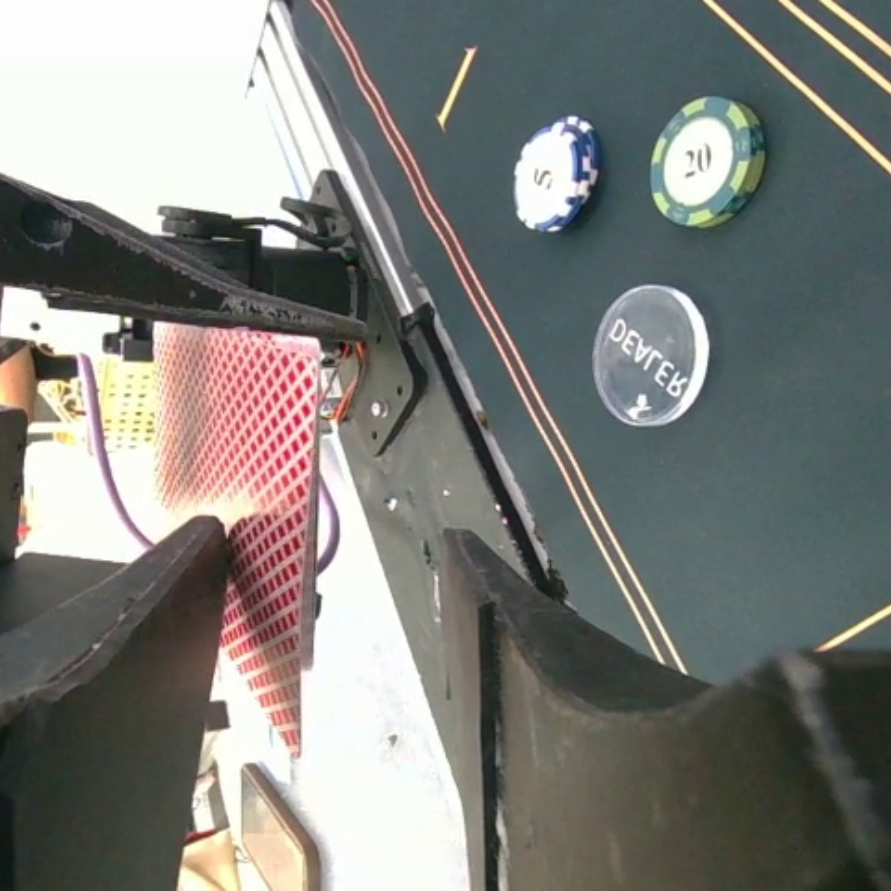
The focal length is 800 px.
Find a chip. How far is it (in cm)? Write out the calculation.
Location: (706, 171)
Endpoints: (692, 225), (723, 99)
Size in pixels = √((723 − 692)² + (225 − 99)²) = 130 px
True size ≈ 3.9 cm
Depth = focal length × true size / size in pixels = 800 × 3.9 / 130 = 24.0 cm
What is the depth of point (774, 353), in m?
0.24
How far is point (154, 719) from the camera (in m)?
0.10
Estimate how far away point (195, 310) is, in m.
0.16
